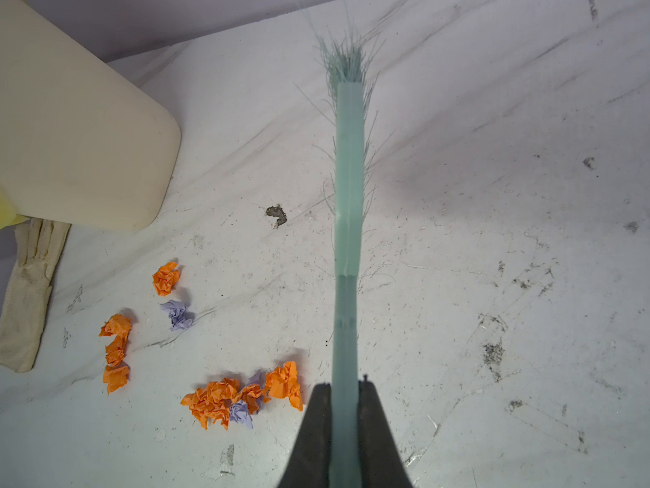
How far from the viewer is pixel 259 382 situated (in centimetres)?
31.2

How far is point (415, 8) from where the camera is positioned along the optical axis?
0.31 m

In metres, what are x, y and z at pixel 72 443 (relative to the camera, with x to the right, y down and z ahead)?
(-0.341, 0.253, 0.412)

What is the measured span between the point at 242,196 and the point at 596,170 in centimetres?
36.0

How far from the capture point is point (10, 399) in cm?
49.0

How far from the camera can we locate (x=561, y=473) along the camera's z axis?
0.20m

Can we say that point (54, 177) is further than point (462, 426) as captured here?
Yes

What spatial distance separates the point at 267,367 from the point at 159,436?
6.59 inches

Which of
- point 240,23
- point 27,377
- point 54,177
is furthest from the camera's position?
point 27,377

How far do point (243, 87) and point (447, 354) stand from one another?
402 millimetres

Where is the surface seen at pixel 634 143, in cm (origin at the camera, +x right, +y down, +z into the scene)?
(24.9, -7.6, 21.0)

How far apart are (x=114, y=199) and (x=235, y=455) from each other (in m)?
0.32

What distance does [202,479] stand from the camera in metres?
0.32

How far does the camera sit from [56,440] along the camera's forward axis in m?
0.43

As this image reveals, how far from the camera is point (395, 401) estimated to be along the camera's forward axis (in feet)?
0.83

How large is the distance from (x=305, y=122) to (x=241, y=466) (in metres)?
0.36

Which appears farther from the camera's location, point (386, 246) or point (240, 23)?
point (240, 23)

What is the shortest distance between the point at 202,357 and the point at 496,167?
37.2 centimetres

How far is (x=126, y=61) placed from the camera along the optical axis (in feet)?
1.76

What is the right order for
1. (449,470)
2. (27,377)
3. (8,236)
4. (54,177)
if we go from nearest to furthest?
(449,470) → (54,177) → (27,377) → (8,236)

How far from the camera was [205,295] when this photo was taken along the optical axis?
364 millimetres

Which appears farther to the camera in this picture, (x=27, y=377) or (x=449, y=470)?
(x=27, y=377)

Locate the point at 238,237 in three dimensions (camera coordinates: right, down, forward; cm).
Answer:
(-10.6, -0.8, 35.8)
